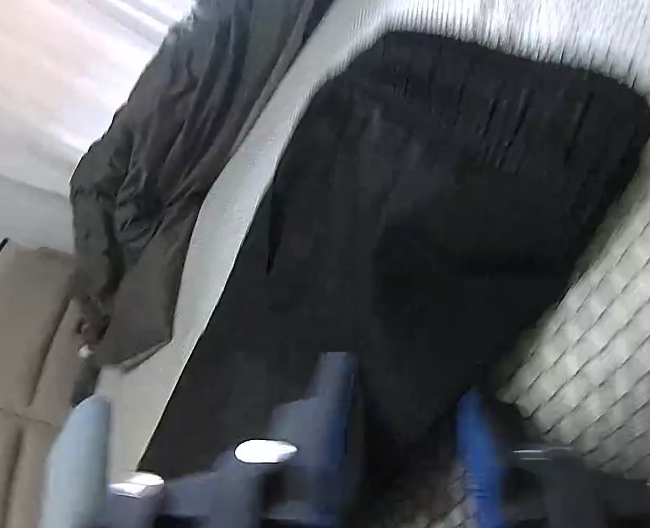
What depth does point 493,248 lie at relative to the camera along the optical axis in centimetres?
12.4

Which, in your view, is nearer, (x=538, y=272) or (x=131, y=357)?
(x=538, y=272)

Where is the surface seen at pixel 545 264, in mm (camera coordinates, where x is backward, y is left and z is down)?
(-115, -63, 0)

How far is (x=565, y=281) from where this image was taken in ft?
0.378

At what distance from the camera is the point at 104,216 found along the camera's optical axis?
1.067 meters

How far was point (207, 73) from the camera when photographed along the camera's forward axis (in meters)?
0.897

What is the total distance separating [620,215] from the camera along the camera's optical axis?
10.7 cm

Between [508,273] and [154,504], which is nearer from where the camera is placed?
[154,504]

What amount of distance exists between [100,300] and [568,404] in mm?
1191

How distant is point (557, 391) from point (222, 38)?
1.002 meters

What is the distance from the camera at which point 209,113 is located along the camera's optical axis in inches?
36.22

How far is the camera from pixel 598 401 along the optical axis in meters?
0.093

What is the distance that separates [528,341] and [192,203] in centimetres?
95.2

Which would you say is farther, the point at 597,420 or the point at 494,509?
the point at 597,420

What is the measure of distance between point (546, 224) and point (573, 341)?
34 millimetres

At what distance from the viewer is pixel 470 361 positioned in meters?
0.117

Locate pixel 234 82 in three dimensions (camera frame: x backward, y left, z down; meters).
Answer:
(-0.922, 0.212, -0.403)

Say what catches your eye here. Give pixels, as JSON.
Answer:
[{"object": "gathered elastic waistband", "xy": [496, 105]}]
